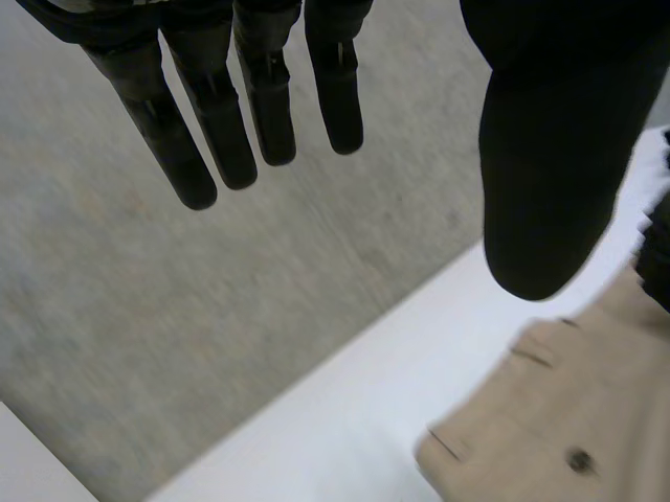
Q: Between pixel column 25, row 410 and pixel column 134, row 299, what's the distance, in m? A rough figure will do.
A: 0.22
Q: How far is pixel column 56, row 251 from me, looking through this camera, in m? A rough figure will do.
A: 0.61
Q: Checking: how far is pixel column 25, row 410 from my camera right now, in m? A rough figure will do.
A: 0.62
